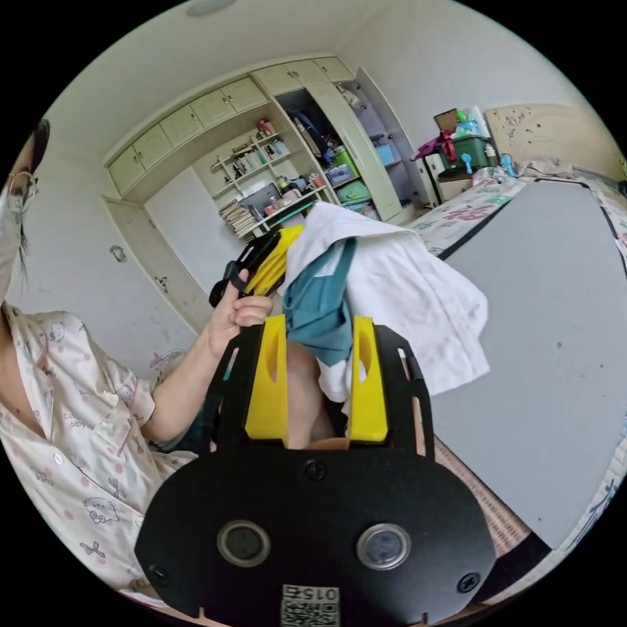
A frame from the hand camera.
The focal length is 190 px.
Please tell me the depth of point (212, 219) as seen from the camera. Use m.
Around 3.524 metres.
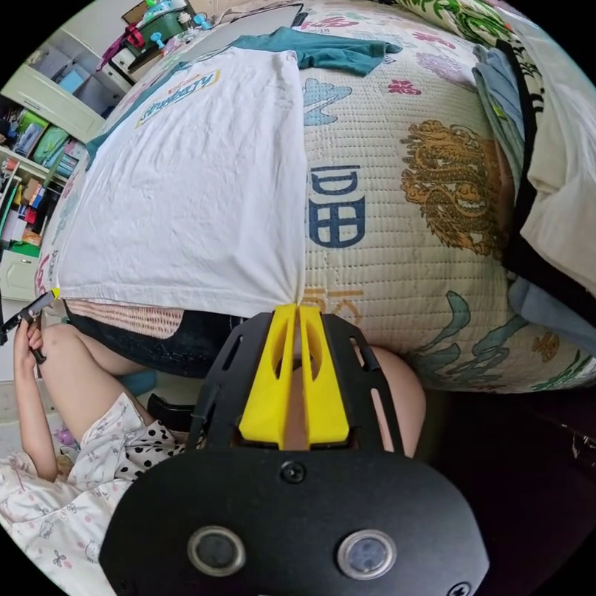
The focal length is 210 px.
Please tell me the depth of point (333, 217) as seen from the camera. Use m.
Around 0.272 metres.
